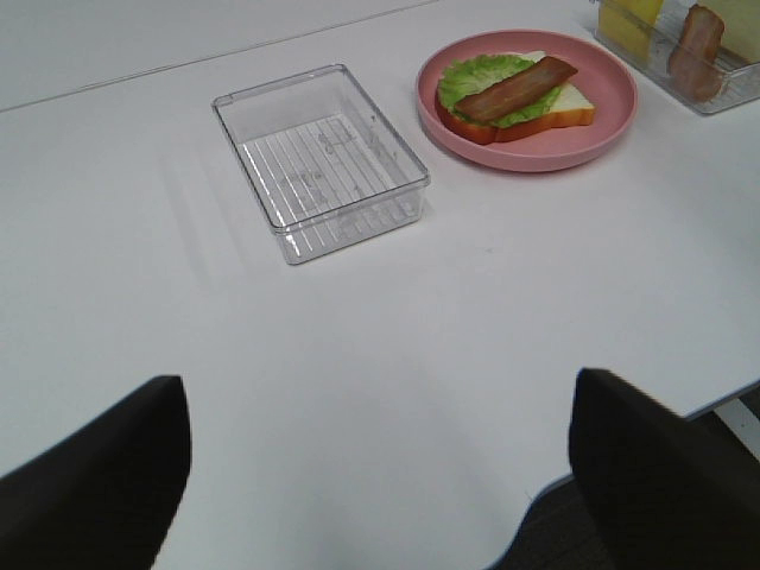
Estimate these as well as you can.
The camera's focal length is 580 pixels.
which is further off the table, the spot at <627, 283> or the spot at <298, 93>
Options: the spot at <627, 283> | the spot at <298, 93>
the spot at <298, 93>
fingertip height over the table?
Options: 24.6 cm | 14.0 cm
24.6 cm
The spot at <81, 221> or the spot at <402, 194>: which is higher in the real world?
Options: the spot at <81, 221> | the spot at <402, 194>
the spot at <402, 194>
